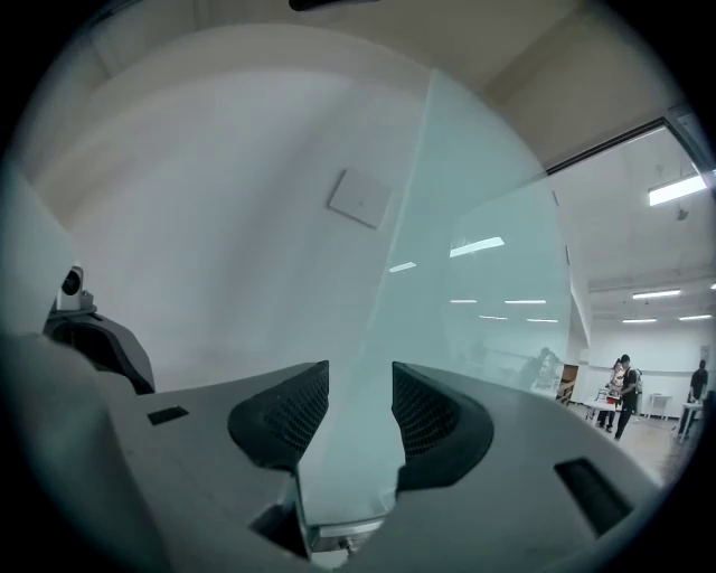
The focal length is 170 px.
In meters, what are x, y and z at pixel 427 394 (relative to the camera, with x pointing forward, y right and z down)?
(0.071, 0.033, 0.054)

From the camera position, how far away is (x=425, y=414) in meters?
0.07

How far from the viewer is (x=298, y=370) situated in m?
0.09

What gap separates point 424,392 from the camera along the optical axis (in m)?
0.07

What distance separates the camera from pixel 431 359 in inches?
11.28

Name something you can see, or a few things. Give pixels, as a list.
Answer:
- glass door (492, 280)

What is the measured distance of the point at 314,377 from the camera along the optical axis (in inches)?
3.37

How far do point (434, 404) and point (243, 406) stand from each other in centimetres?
8.2

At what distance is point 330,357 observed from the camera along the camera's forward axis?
23.7 centimetres

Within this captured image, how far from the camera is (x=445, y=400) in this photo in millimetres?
60

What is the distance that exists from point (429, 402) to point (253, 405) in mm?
78

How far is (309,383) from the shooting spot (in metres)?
0.08

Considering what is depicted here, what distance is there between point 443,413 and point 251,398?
0.08 metres

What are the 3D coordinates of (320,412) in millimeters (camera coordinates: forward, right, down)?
(94, -26, 85)
